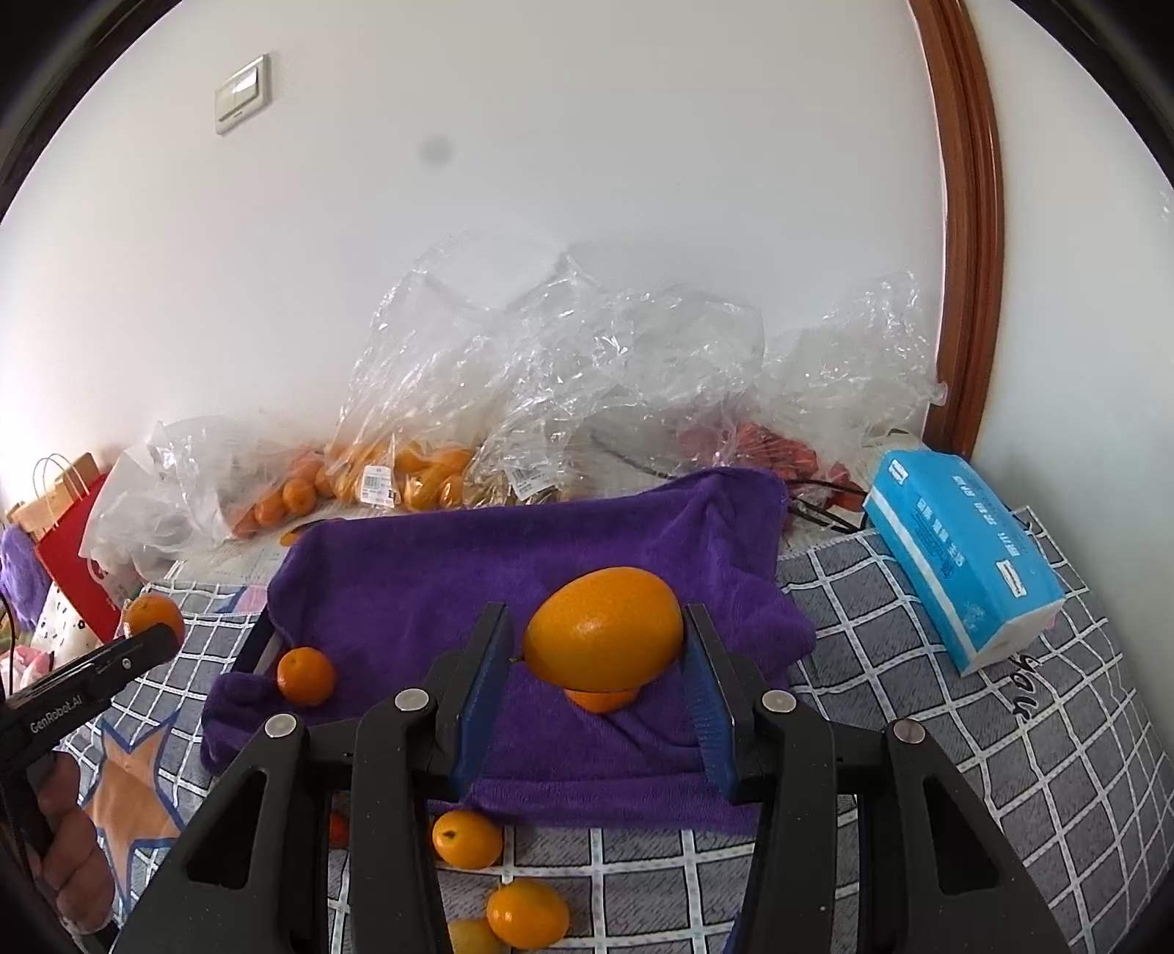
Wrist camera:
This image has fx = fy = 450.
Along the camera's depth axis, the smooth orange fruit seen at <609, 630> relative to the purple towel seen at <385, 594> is closer.
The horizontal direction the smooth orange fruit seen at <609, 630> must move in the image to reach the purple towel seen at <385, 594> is left.
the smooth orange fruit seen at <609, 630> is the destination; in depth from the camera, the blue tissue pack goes closer
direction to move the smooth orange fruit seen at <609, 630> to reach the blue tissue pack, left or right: right
